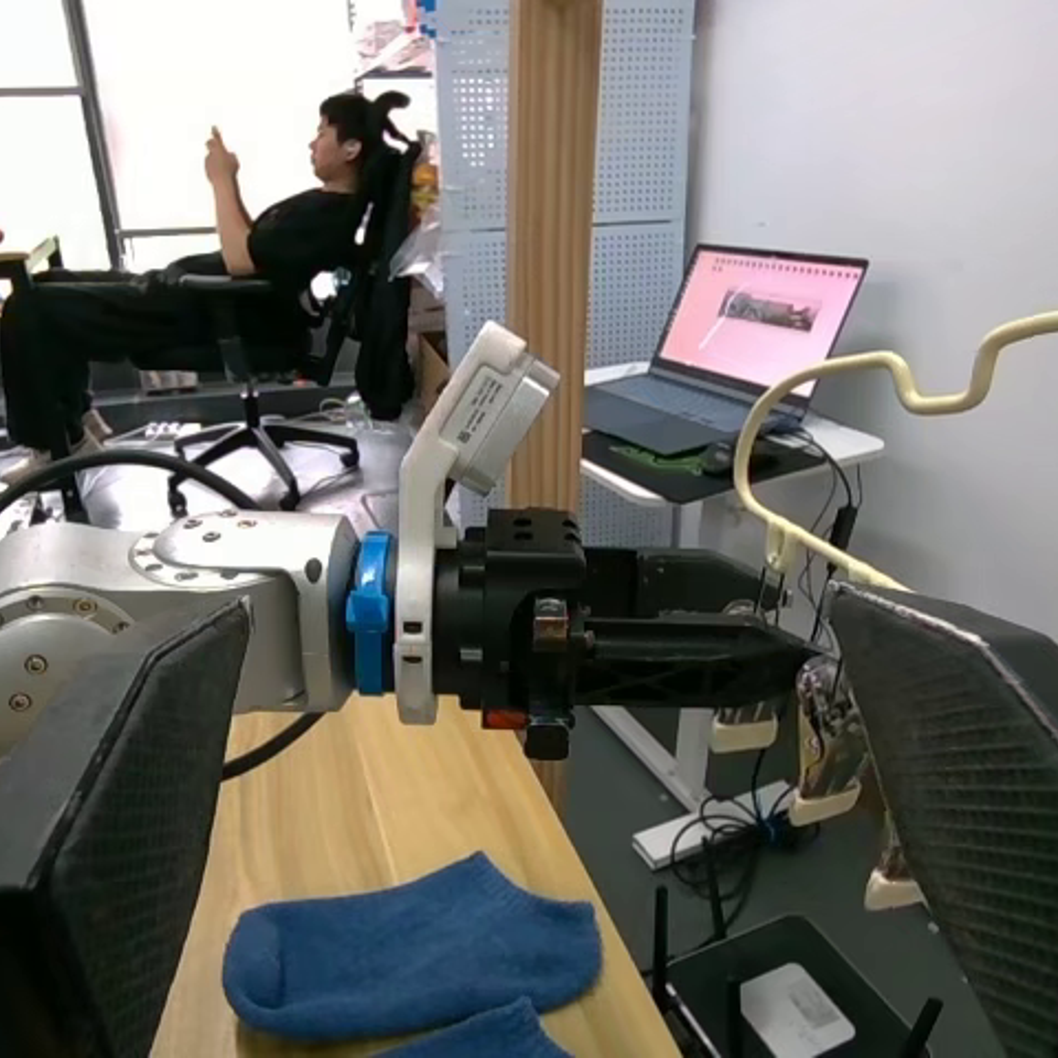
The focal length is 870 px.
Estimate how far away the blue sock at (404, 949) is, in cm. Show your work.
Actual size ~ 17.7 cm
Edges: (224, 978), (594, 919)
Apparent size = sqrt((594 - 224)**2 + (978 - 919)**2) = 375 px
Distance from the camera = focal length * actual size / apparent size = 870 * 17.7 / 375 = 41.1 cm
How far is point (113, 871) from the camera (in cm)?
6.7
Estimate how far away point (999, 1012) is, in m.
0.073
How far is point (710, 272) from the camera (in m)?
1.427
